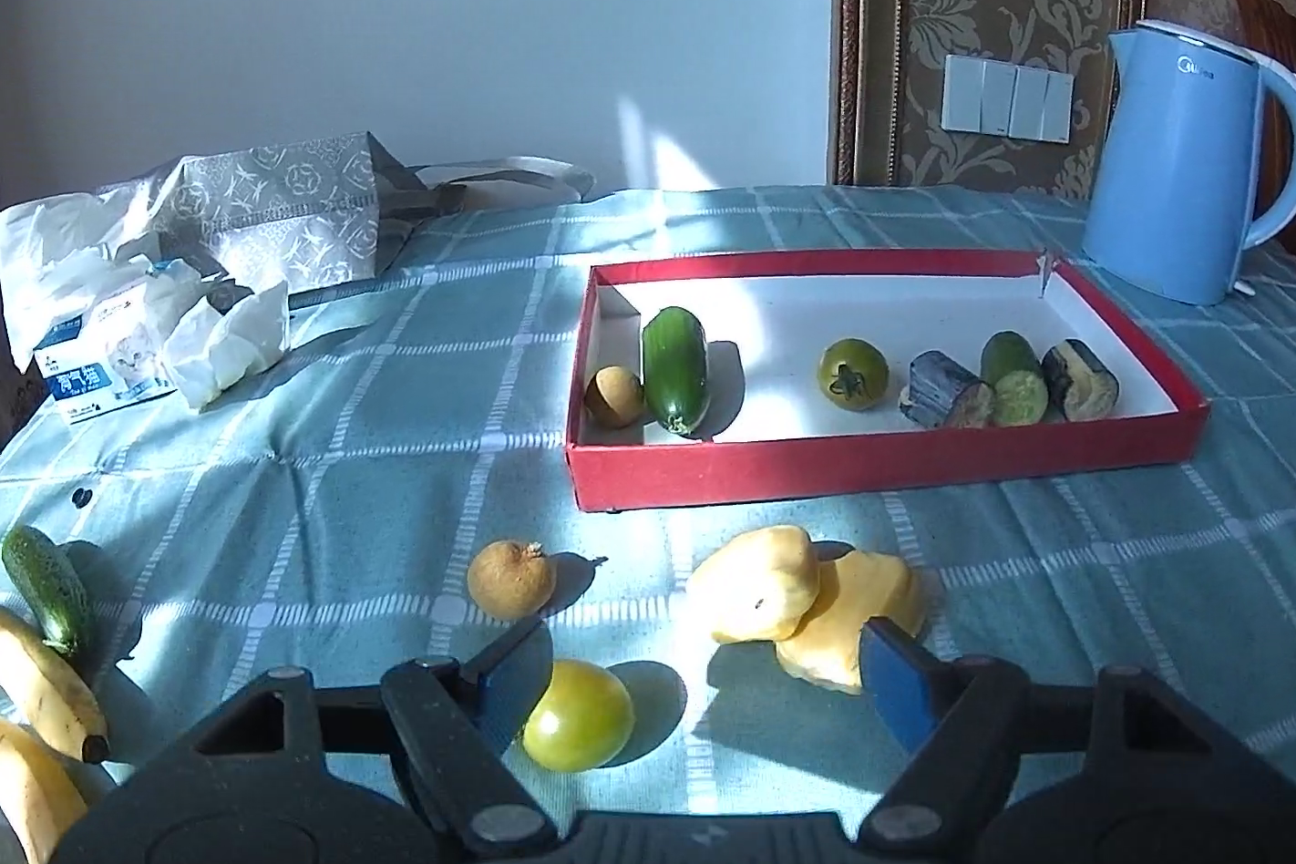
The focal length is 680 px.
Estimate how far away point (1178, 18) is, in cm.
59.8
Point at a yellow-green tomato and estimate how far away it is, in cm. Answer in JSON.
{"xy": [580, 725], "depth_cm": 17.7}
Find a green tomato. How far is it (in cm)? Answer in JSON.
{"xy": [853, 375], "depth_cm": 30.5}
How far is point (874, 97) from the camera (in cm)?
62.4
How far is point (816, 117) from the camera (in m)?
0.705
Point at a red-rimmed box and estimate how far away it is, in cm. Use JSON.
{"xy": [752, 318], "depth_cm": 39.9}
